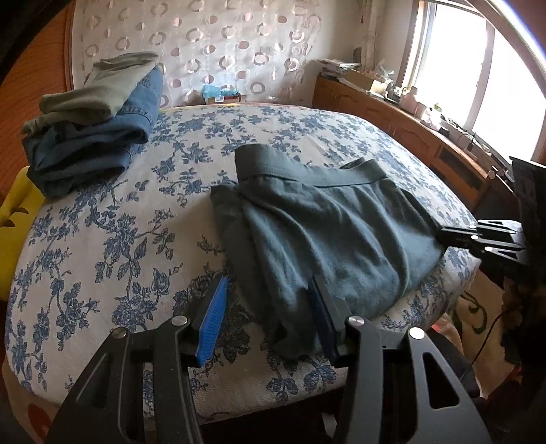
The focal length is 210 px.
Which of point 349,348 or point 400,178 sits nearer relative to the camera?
point 349,348

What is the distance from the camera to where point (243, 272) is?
125 mm

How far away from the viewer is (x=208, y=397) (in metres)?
0.079

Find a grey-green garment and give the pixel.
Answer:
(92, 120)

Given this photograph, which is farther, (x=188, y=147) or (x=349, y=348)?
(x=188, y=147)

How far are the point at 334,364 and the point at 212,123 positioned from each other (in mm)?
342

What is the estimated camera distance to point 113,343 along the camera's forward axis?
0.185 ft

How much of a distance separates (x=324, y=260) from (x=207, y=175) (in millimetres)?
141

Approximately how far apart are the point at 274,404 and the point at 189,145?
0.275 m

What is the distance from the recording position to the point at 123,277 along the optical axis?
0.379 ft

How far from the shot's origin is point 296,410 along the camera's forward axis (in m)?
0.085

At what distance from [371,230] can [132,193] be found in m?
0.211

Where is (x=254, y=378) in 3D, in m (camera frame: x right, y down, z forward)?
(-0.007, 0.077, 0.090)

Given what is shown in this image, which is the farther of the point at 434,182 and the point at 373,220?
the point at 434,182

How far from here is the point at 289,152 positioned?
0.834 feet

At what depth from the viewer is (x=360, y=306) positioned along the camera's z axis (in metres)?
0.110

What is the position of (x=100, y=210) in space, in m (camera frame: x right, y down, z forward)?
(-0.154, -0.019, 0.149)

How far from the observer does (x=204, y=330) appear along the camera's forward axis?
0.072 meters
